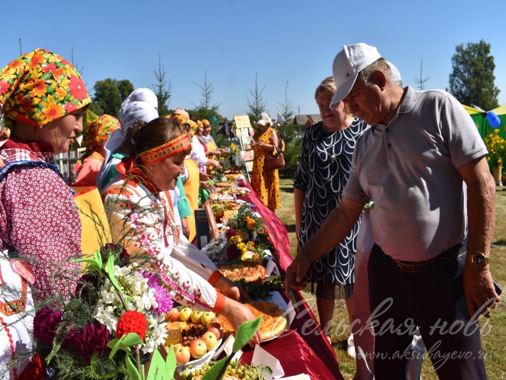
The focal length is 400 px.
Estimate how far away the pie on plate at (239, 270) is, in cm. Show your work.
Edge pixels: (219, 270), (266, 272)
Physical size ~ 28.2 cm
Size in the image = sqrt((266 - 219)**2 + (272 - 270)**2) = 47 px
Depth = focal length * physical size / size in the image = 400 * 28.2 / 47 = 240.0 cm
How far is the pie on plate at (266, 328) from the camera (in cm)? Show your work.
Edge pixels: (224, 335), (283, 310)
Physical size ~ 28.0 cm
Size in the image = sqrt((283 - 224)**2 + (335 - 310)**2) = 64 px
Depth = focal length * physical size / size in the image = 400 * 28.0 / 64 = 175.0 cm
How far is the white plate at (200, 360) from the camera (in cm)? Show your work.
Edge pixels: (177, 369), (222, 341)
Physical size ~ 19.0 cm
Size in the image = sqrt((222 - 177)**2 + (369 - 341)**2) = 53 px
Depth = focal length * physical size / size in the image = 400 * 19.0 / 53 = 143.4 cm
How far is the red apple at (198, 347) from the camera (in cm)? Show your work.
Edge pixels: (198, 338), (198, 358)
Physical size ~ 7.3 cm
Size in the image = 358 - 338 = 20 px
Depth = focal length * physical size / size in the image = 400 * 7.3 / 20 = 146.0 cm
